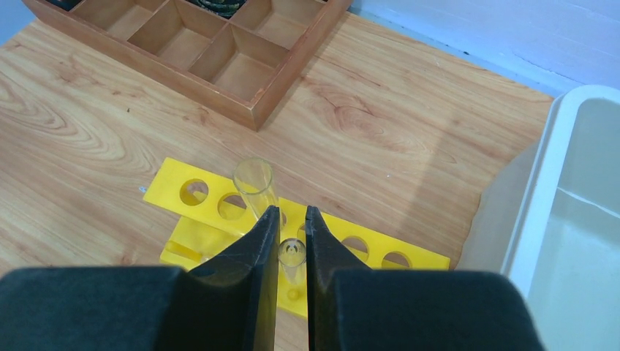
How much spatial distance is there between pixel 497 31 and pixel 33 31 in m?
0.600

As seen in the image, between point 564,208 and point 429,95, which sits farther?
point 429,95

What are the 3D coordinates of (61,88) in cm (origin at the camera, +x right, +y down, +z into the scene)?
(-30.0, -10.4, 38.0)

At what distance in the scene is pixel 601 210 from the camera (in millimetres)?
294

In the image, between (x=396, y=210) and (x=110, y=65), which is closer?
(x=396, y=210)

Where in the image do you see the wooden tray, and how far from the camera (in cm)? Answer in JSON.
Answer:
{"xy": [248, 102], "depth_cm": 32.1}

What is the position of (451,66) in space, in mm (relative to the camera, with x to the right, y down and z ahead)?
(187, -140, 406)

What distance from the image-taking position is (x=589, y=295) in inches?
11.67

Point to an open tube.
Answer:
(292, 253)

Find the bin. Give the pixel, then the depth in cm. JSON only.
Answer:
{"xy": [563, 146], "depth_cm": 19.9}

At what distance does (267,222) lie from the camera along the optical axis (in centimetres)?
11.7

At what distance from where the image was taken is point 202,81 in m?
0.331

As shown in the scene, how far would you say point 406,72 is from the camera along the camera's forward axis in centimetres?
40.0

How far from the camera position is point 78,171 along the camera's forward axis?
1.112 ft

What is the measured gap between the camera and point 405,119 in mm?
374

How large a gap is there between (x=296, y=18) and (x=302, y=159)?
201 mm

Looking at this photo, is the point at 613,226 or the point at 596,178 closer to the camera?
the point at 596,178

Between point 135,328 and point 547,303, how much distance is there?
14.70 inches

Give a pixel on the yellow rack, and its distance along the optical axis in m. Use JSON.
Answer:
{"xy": [212, 196], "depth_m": 0.237}

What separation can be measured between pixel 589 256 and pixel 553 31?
0.248 metres

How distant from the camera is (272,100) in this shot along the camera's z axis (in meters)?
0.358
